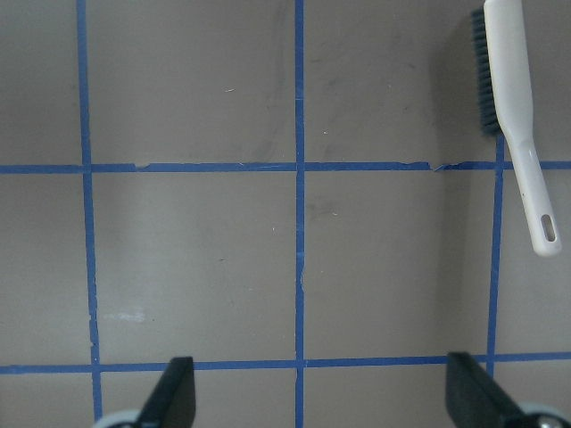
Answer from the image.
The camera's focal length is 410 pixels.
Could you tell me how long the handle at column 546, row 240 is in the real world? ~12.2 cm
